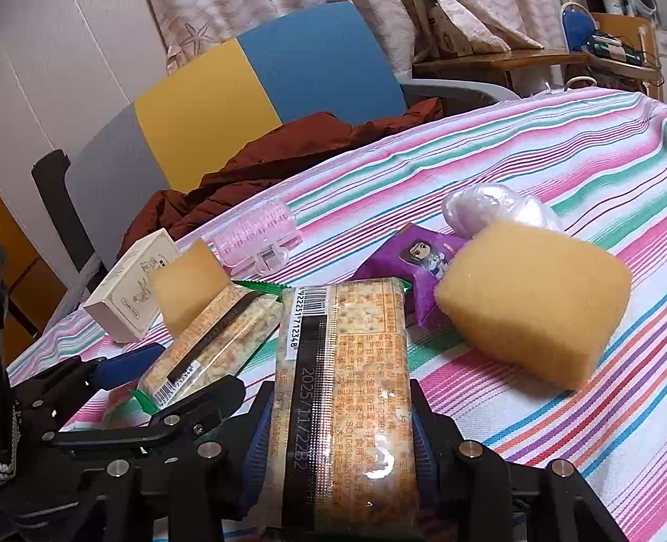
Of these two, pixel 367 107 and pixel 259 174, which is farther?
pixel 367 107

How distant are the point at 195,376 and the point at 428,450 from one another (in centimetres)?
11.7

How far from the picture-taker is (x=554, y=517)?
0.135ft

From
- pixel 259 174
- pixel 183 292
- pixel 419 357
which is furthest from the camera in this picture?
pixel 259 174

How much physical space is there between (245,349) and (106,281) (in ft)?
0.570

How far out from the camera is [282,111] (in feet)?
2.644

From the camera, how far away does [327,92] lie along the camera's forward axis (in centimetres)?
80.5

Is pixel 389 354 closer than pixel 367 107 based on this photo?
Yes

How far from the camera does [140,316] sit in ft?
0.745

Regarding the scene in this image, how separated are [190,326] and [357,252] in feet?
0.372

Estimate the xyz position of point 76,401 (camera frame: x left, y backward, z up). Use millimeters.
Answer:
(140, -119, -65)

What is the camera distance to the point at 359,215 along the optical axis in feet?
0.794

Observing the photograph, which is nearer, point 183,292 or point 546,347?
point 546,347

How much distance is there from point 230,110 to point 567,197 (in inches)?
33.71

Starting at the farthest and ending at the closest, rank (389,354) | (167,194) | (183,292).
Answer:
(167,194), (183,292), (389,354)

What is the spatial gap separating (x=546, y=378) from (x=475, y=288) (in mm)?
43

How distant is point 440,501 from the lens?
0.057 m

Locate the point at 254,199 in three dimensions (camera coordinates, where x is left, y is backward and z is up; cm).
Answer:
(9.5, -36.9, 8.7)

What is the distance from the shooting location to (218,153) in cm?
81.9

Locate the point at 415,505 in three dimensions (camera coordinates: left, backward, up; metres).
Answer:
(-0.023, -0.070, -0.066)

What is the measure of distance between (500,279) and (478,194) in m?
0.059

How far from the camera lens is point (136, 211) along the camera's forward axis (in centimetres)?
83.3

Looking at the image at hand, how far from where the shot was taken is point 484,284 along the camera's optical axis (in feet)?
0.333
